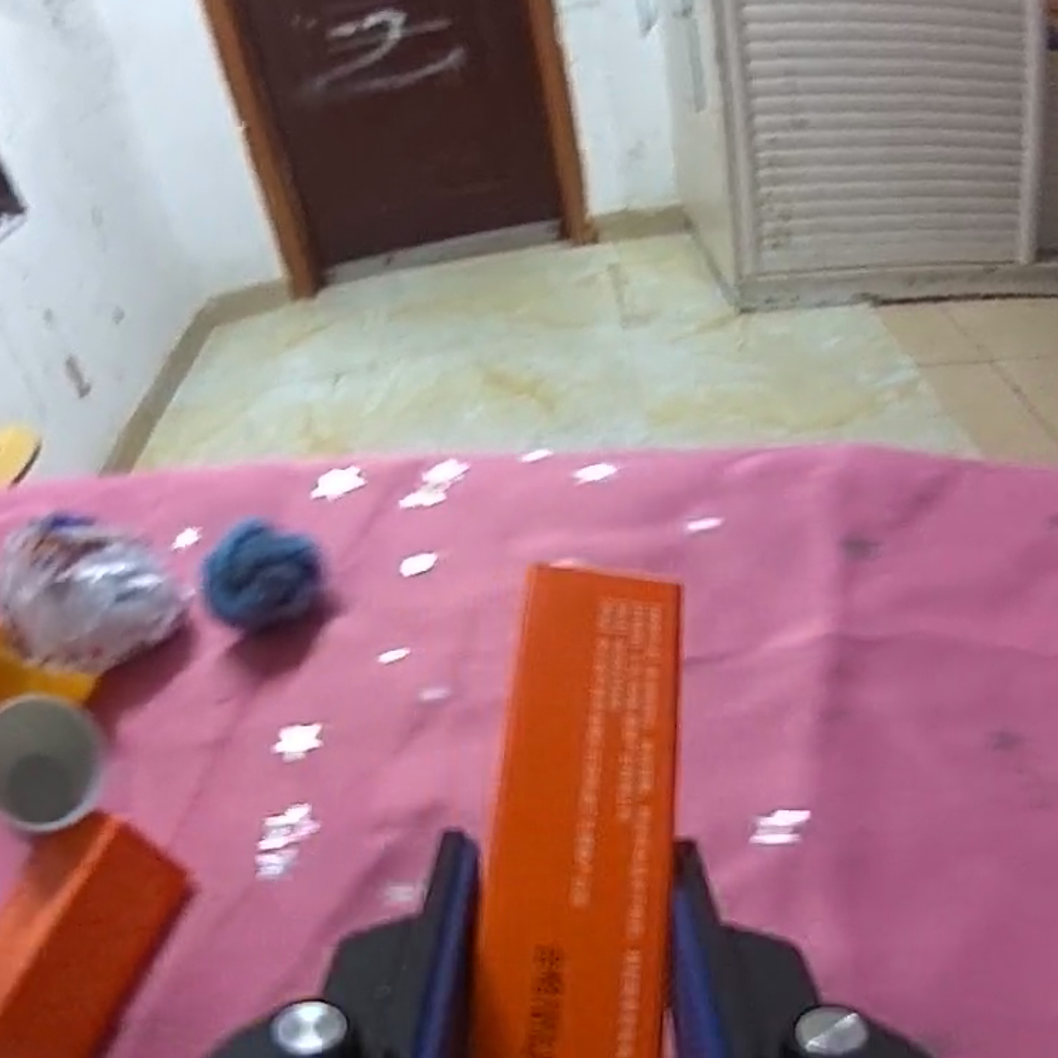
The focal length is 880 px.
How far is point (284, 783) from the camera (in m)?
0.22
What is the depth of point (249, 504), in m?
0.31
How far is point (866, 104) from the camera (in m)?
1.53
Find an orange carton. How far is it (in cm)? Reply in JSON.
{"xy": [568, 980], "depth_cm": 9.7}
